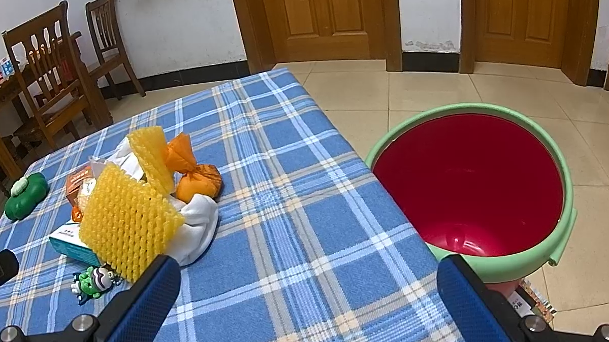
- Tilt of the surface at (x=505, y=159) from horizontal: 89 deg
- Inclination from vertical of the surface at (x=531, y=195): 3 deg
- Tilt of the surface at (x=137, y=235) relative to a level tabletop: 54 deg
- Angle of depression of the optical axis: 39 deg
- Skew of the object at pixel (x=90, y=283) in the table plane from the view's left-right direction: 27 deg
